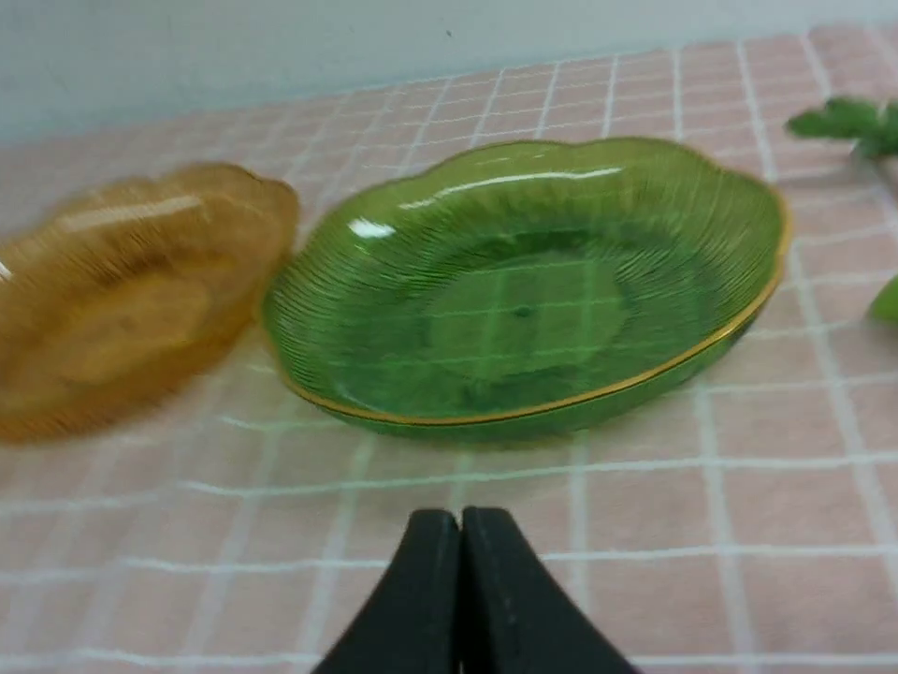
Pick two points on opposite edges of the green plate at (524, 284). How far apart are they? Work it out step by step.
Actual size ≈ 22.6 cm
Edges: (265, 327), (786, 250)
Apparent size = sqrt((786 - 265)^2 + (327 - 250)^2) = 527 px
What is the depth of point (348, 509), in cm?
33.6
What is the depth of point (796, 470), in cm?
29.3
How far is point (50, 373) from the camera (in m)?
0.481
